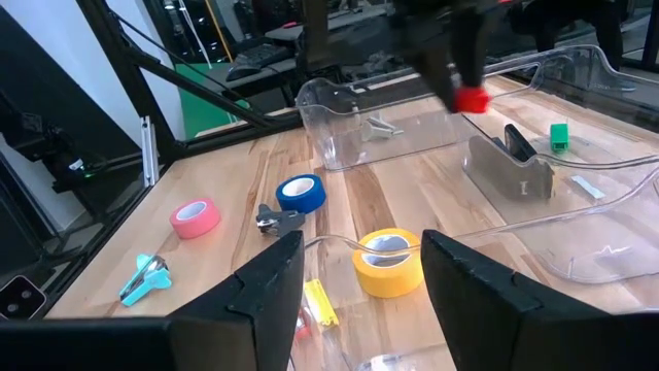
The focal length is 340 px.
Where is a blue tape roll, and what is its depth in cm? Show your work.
Pixel: (301, 191)
Endpoints: (279, 204), (323, 185)
Apparent size = √((323 - 279)² + (204 - 185)²) = 48 px
Real size ≈ 5.9 cm
Depth = focal length × real size / apparent size = 340 × 5.9 / 48 = 41.8 cm
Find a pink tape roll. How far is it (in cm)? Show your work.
Pixel: (196, 216)
Endpoints: (174, 229), (216, 208)
Apparent size = √((216 - 174)² + (229 - 208)²) = 47 px
Real size ≈ 5.9 cm
Depth = focal length × real size / apparent size = 340 × 5.9 / 47 = 42.7 cm
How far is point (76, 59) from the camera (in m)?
2.648
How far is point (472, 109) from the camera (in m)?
0.287
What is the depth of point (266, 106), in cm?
113.9
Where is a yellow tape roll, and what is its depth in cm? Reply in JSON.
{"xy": [389, 274], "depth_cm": 26.7}
